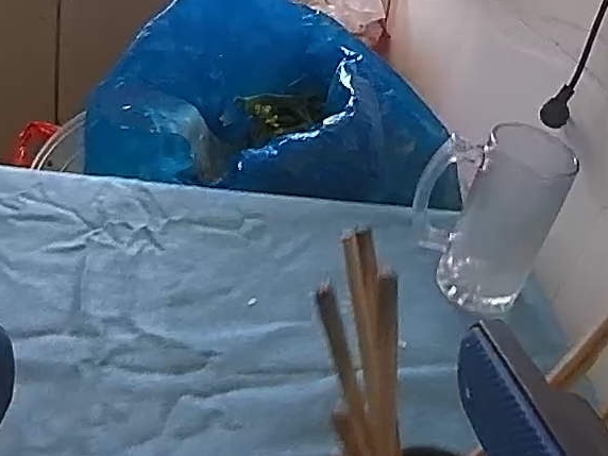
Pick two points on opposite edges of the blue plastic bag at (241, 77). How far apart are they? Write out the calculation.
Actual span: about 39.2 cm
Edge pixels: (116, 64), (420, 97)
Span in pixels = sqrt((420 - 116)^2 + (97 - 64)^2) = 306 px
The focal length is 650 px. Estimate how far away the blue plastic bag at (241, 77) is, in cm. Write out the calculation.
Depth = focal length * actual span / span in pixels = 650 * 39.2 / 306 = 83.3 cm
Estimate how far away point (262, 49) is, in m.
0.848
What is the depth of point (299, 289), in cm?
52.6
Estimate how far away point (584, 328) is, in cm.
64.2
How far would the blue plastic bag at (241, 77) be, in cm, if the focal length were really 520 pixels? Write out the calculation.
Depth = focal length * actual span / span in pixels = 520 * 39.2 / 306 = 66.6 cm
